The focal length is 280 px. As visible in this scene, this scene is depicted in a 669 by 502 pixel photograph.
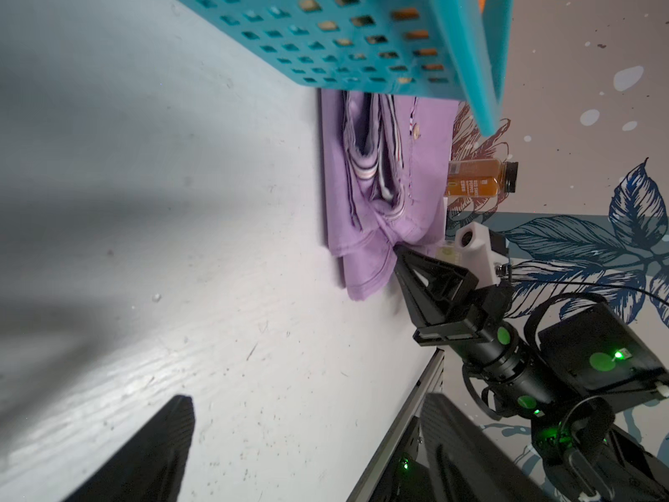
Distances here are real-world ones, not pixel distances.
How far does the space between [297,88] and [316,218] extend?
0.077 metres

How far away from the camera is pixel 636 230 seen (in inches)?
19.67

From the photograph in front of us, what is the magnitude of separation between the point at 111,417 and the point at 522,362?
1.026 ft

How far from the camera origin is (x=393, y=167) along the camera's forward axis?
0.761 feet

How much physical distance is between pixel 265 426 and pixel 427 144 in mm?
298

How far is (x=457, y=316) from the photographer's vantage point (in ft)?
0.870

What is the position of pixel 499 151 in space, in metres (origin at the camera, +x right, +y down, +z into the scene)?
(0.323, -0.184, 0.581)

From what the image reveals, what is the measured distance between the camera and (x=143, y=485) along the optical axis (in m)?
0.066

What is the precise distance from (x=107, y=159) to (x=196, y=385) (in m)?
0.099

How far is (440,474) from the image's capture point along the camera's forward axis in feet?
0.295

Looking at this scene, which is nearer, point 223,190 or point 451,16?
point 451,16

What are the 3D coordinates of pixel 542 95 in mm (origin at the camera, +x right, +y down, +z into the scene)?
(373, -263, 536)

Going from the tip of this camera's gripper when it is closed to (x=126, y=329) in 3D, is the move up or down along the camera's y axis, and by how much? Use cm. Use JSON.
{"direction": "up", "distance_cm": 2.1}

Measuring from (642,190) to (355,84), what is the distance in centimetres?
59.2

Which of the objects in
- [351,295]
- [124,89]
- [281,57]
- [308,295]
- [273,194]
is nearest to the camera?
[124,89]

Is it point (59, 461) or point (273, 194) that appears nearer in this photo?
point (59, 461)

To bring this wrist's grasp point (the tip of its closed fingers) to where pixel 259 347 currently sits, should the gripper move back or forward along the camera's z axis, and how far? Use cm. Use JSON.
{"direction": "forward", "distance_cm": 6.8}

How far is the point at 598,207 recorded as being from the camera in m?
0.519

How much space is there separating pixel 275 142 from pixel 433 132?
23.9cm

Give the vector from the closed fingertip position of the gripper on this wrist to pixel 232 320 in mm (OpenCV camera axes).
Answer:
(-46, -15, 48)

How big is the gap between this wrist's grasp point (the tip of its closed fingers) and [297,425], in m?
0.133

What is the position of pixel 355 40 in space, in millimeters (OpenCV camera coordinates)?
(7, -72, 102)

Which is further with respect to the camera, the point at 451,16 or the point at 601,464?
the point at 601,464

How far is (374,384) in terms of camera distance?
33.0 centimetres

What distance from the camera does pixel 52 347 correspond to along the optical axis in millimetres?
84

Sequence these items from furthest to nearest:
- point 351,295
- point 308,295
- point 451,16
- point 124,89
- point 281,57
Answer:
1. point 351,295
2. point 308,295
3. point 281,57
4. point 124,89
5. point 451,16

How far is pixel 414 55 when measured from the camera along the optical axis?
0.342 feet
